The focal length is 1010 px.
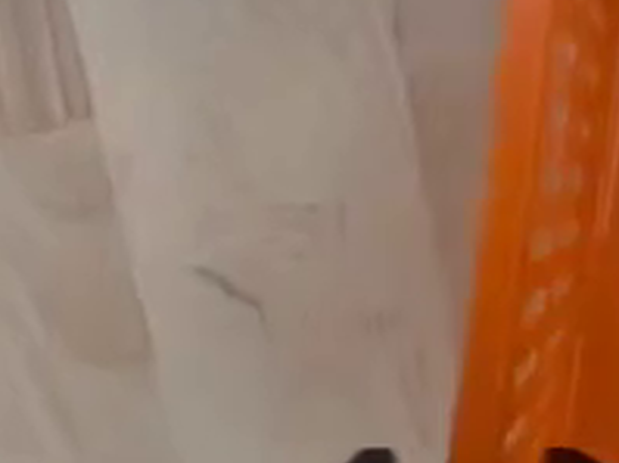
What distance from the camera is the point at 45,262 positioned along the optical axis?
0.16 metres

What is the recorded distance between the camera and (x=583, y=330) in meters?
0.14

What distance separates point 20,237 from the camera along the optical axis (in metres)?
0.16

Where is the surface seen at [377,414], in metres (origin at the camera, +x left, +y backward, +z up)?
(-0.011, -0.152, -0.028)

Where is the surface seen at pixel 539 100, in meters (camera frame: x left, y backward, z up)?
(-0.021, -0.090, 0.011)

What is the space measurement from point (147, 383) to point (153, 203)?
0.093 feet

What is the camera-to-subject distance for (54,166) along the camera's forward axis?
0.525ft

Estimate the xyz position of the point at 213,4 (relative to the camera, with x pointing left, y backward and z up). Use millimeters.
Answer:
(14, -154, 33)

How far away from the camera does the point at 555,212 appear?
4.20 inches

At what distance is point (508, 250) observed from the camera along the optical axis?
8.9cm

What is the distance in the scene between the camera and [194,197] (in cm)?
15.6

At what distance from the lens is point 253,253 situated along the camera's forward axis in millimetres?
155

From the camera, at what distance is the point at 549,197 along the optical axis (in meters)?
0.10

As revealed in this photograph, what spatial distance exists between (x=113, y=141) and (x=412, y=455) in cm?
6.6
